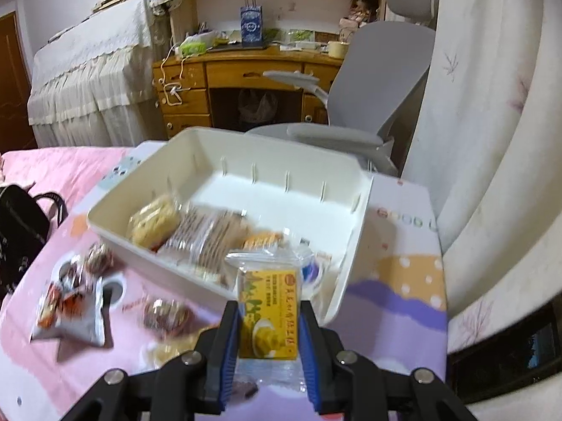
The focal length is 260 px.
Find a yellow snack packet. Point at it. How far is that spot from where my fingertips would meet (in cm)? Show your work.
Where the fingertips would meet: pixel (270, 312), depth ≈ 12.9 cm
Yellow snack packet: pixel (267, 294), depth ≈ 11.3 cm
Forward = object depth − fingertip depth = 11.3 − 12.9 = -1.6 cm
Right of the fingertips ≈ -0.1 cm
Down from the fingertips ≈ -1.3 cm
Total distance = √(forward² + right² + down²) = √((-1.6)² + (-0.1)² + (-1.3)²) = 2.1 cm
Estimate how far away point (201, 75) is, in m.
1.09
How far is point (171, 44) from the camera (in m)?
1.18
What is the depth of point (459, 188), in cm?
30.8
